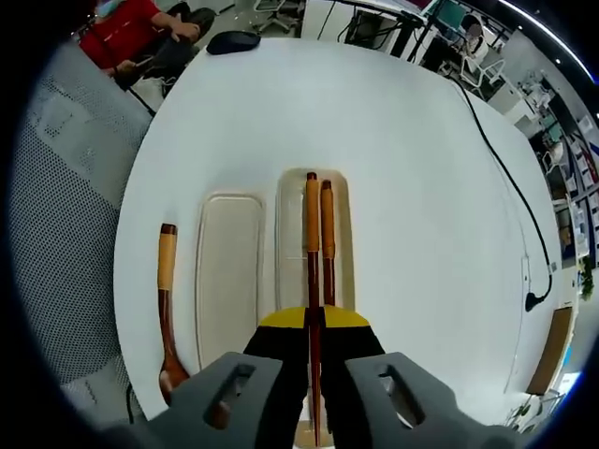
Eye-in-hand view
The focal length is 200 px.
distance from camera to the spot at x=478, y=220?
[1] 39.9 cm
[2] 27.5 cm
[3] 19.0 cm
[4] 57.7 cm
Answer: [3]
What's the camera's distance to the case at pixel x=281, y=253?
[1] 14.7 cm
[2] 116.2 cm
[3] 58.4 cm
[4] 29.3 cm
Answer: [1]
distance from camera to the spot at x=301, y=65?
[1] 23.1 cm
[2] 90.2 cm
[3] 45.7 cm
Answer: [1]
